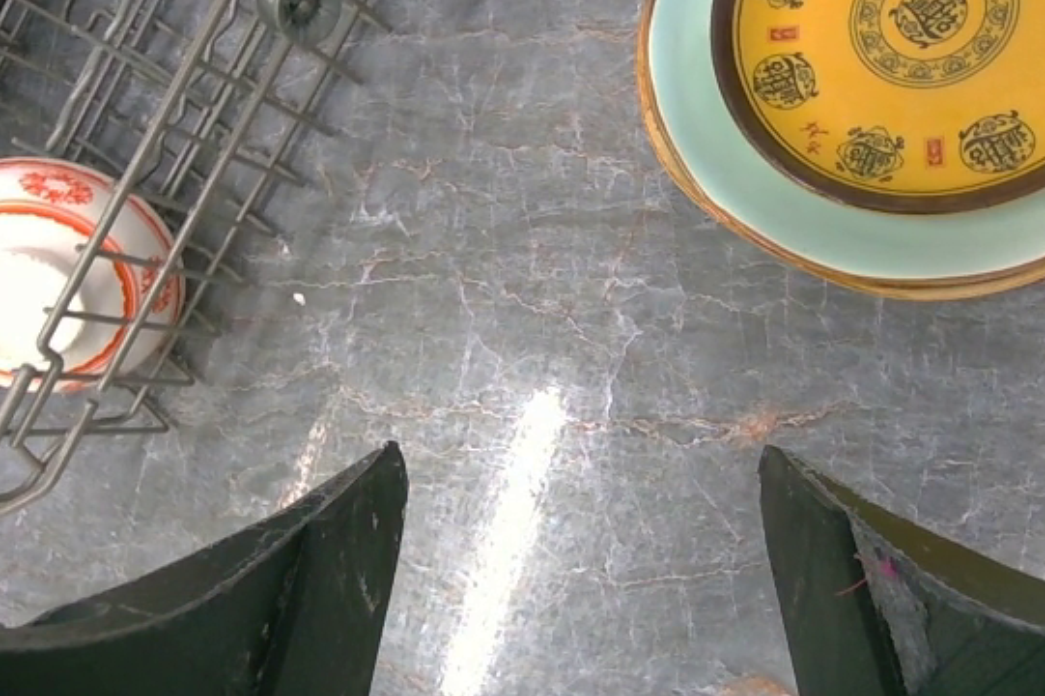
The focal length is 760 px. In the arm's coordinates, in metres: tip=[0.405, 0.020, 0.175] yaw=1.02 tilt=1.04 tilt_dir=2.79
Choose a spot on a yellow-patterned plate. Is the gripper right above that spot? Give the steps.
Yellow-patterned plate: pixel (928, 55)
Going straight down, the gripper lands at: (712, 472)
Error right in the picture ≈ 0.085 m
Error up in the picture ≈ 0.144 m
Picture right, in the arm's axes = (cos(yaw), sin(yaw)) = (cos(1.02), sin(1.02)) = (0.523, 0.852)
Picture up, in the arm's axes = (-sin(yaw), cos(yaw)) = (-0.852, 0.523)
Move = error right × picture right + error up × picture up = 0.085 × (0.523, 0.852) + 0.144 × (-0.852, 0.523) = (-0.078, 0.148) m
New position = tip + move = (0.405, 0.020) + (-0.078, 0.148) = (0.327, 0.168) m
Length of the move = √((-0.078)² + 0.148²) = 0.167 m
Lined up (within 0.02 m)? 0.167 ≥ 0.02, so no
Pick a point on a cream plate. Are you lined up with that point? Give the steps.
Cream plate: pixel (854, 242)
Going straight down, the gripper lands at: (712, 472)
Error right in the picture ≈ 0.057 m
Error up in the picture ≈ 0.077 m
Picture right, in the arm's axes = (cos(yaw), sin(yaw)) = (cos(1.02), sin(1.02)) = (0.523, 0.852)
Picture up, in the arm's axes = (-sin(yaw), cos(yaw)) = (-0.852, 0.523)
Move = error right × picture right + error up × picture up = 0.057 × (0.523, 0.852) + 0.077 × (-0.852, 0.523) = (-0.036, 0.089) m
New position = tip + move = (0.405, 0.020) + (-0.036, 0.089) = (0.369, 0.109) m
Length of the move = √((-0.036)² + 0.089²) = 0.096 m
Lined up (within 0.02 m)? 0.096 ≥ 0.02, so no
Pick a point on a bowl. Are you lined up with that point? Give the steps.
Bowl: pixel (43, 207)
Going straight down, the gripper lands at: (712, 472)
Error right in the picture ≈ -0.278 m
Error up in the picture ≈ 0.116 m
Picture right, in the arm's axes = (cos(yaw), sin(yaw)) = (cos(1.02), sin(1.02)) = (0.523, 0.852)
Picture up, in the arm's axes = (-sin(yaw), cos(yaw)) = (-0.852, 0.523)
Move = error right × picture right + error up × picture up = -0.278 × (0.523, 0.852) + 0.116 × (-0.852, 0.523) = (-0.244, -0.176) m
New position = tip + move = (0.405, 0.020) + (-0.244, -0.176) = (0.161, -0.156) m
Length of the move = √((-0.244)² + (-0.176)²) = 0.301 m
Lined up (within 0.02 m)? 0.301 ≥ 0.02, so no
